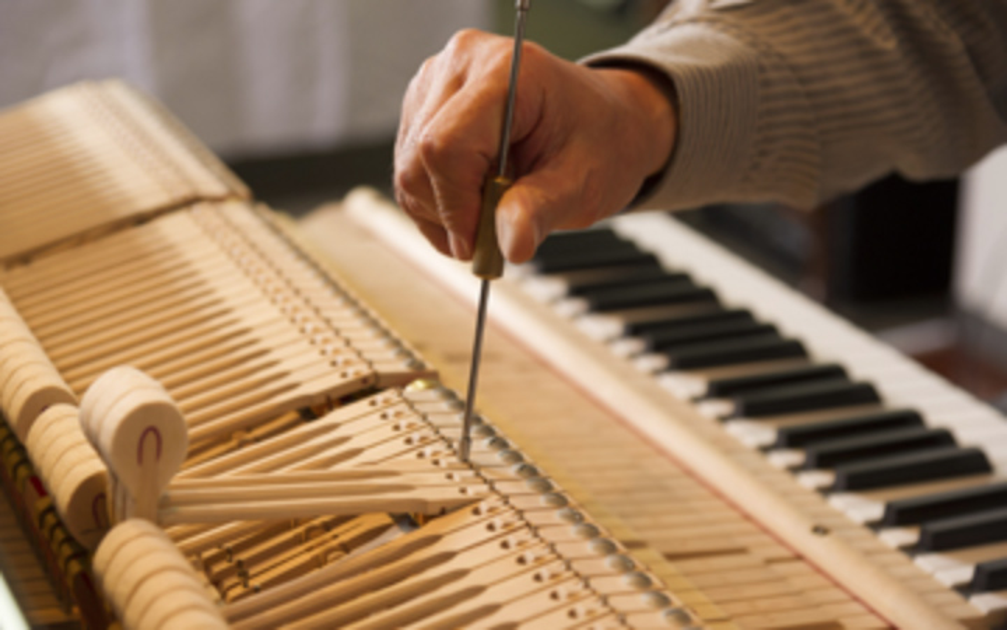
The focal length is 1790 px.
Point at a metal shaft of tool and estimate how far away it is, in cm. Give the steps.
Location: (474, 371)
Edges: (463, 461), (486, 280)
Size in the image = √((486 - 463)² + (461 - 280)²) = 182 px
Physical size ≈ 8.1 cm
Depth = focal length · physical size / size in the image = 1790 · 8.1 / 182 = 79.7 cm
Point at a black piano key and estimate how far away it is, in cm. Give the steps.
Location: (911, 469)
Edges: (835, 479), (988, 459)
Size in the image = √((988 - 835)² + (479 - 459)²) = 154 px
Physical size ≈ 8.5 cm
Depth = focal length · physical size / size in the image = 1790 · 8.5 / 154 = 98.8 cm
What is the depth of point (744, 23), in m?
0.978
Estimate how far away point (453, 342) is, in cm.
112.3
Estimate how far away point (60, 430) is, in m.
0.767
